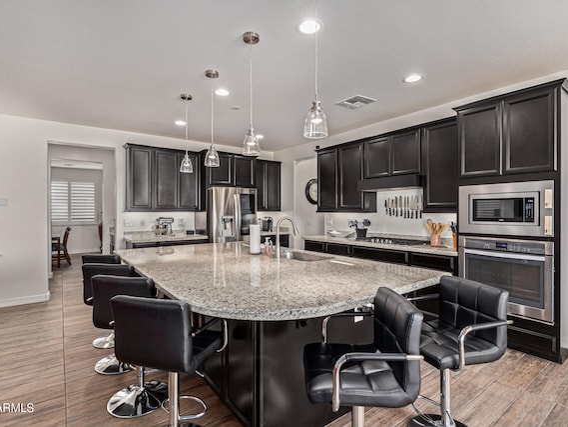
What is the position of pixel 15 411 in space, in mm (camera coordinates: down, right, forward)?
(1329, -1805, 2082)

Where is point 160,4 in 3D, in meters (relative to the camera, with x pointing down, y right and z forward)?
(-1.35, -0.80, 2.01)

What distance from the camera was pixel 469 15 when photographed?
2.14 meters

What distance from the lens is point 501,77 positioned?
3.15m

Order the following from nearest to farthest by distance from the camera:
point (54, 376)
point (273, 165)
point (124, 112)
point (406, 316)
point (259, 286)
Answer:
1. point (406, 316)
2. point (259, 286)
3. point (54, 376)
4. point (124, 112)
5. point (273, 165)

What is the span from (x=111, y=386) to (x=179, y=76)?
2797 millimetres

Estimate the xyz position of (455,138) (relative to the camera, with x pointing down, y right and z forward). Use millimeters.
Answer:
(-869, 1993, 3598)

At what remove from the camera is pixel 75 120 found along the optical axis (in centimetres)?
458

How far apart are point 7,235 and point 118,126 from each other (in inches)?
86.8

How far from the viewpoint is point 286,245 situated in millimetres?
6504

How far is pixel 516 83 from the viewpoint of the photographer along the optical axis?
3.30m

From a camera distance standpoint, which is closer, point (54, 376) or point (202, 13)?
point (202, 13)

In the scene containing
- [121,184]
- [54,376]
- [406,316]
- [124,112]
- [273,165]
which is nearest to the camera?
[406,316]

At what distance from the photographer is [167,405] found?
2.15 m

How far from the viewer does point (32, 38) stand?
2.39m

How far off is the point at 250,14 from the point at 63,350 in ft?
11.2

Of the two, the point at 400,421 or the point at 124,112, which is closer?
the point at 400,421

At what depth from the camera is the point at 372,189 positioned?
4498 mm

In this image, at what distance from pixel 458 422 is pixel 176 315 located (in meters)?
1.84

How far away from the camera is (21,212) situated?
4519 mm

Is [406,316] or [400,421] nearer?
[406,316]

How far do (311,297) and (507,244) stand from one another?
2.43m

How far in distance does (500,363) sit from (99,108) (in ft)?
17.2
